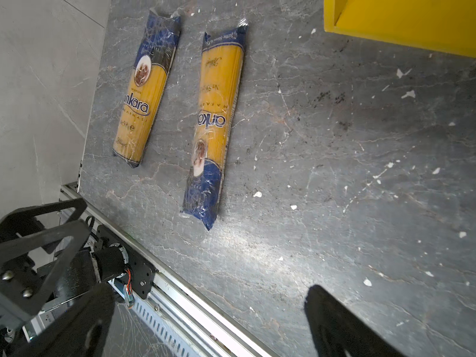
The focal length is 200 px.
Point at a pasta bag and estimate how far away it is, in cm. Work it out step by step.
Location: (224, 46)
Opposite edges: (197, 120), (231, 125)
Size in the image = sqrt((231 - 197)^2 + (125 - 120)^2) = 34 px
Actual size ≈ 5.4 cm
Depth = focal length * actual size / size in the image = 200 * 5.4 / 34 = 31.8 cm
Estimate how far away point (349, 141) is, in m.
0.243
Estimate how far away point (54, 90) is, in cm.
51.6
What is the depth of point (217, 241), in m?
0.337
